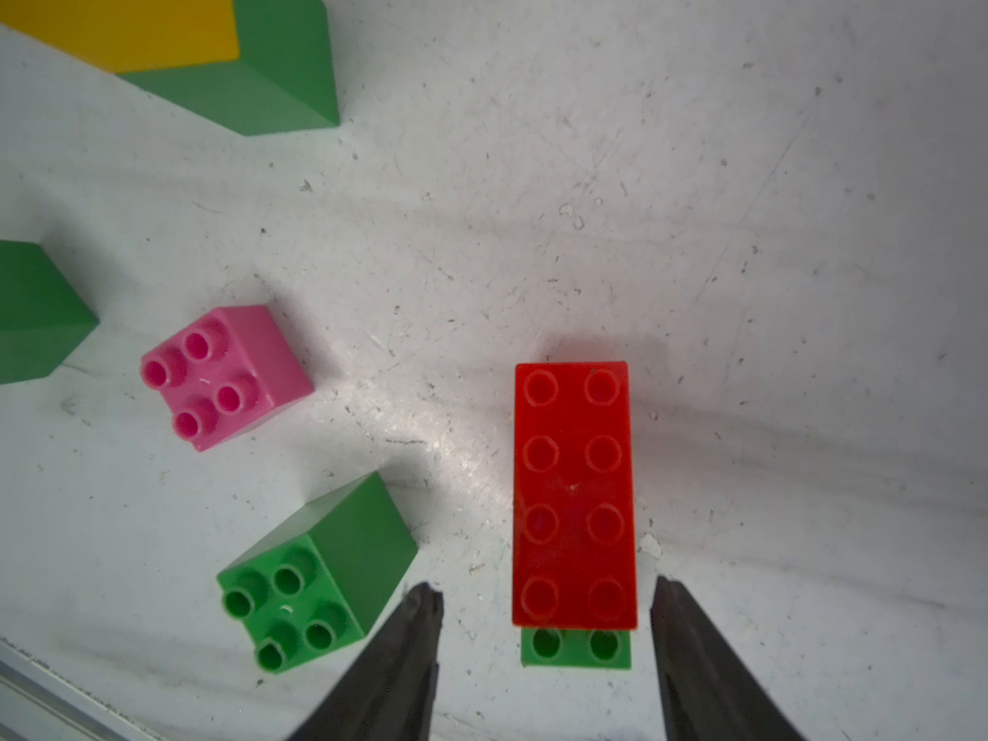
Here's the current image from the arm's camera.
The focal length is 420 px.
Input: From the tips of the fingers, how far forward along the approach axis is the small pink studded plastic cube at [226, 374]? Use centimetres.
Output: About 4.5 cm
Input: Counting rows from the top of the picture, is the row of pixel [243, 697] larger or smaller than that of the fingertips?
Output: Larger
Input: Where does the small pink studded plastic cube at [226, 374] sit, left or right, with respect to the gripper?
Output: Left
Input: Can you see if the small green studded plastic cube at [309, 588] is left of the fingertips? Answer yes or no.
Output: Yes
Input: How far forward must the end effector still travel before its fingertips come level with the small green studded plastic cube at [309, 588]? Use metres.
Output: About 0.011 m
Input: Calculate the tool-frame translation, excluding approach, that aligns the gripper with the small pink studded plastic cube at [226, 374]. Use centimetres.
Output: 9.5 cm left and 3.2 cm up
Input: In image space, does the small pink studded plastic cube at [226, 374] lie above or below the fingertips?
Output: Above
